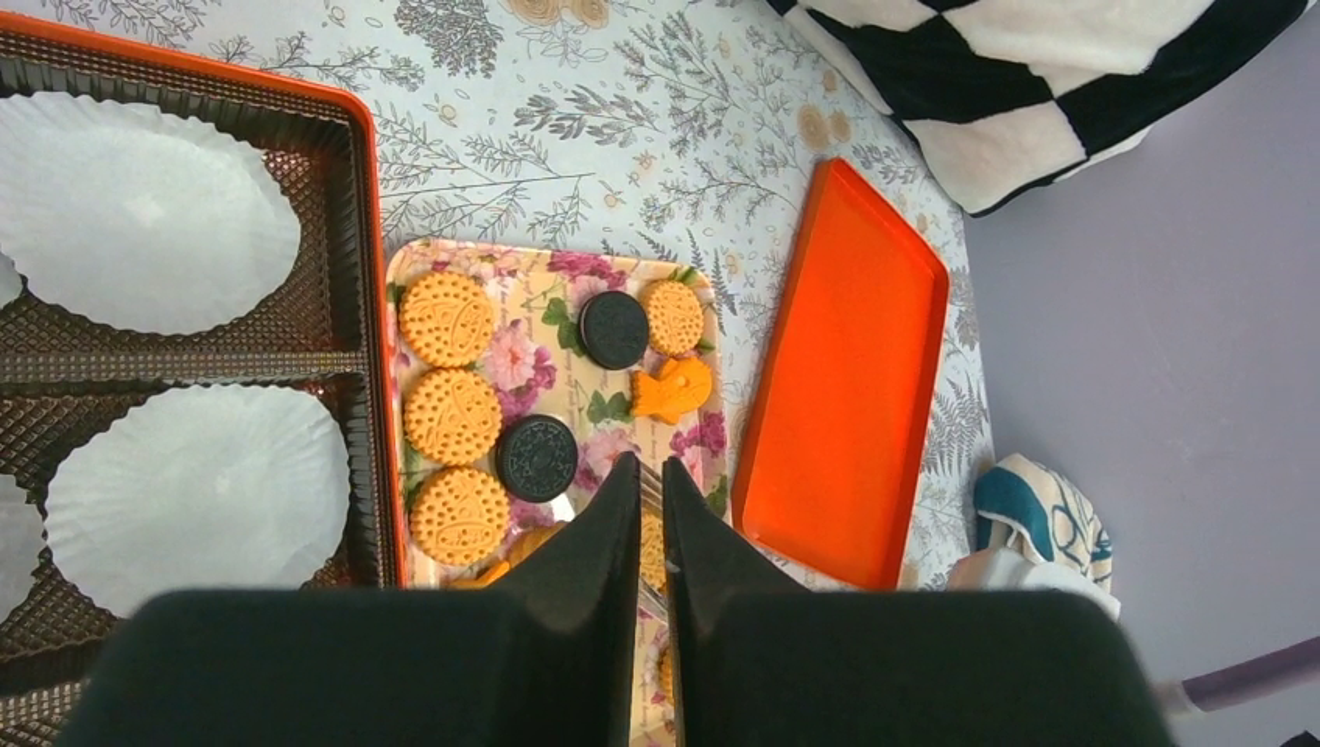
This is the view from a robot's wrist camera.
Measure the width of the black cookie near (537,447) from the image. 4.5cm.
what depth is the orange cookie near (459,512) at 32.6cm.
Please report the distance between the lens and the golden cookie near (447,318). 32.8cm.
Give the depth of the black cookie near (537,447) relative to the camera. 35.2cm.
The orange cookie near (459,512): how wide? 4.6cm.
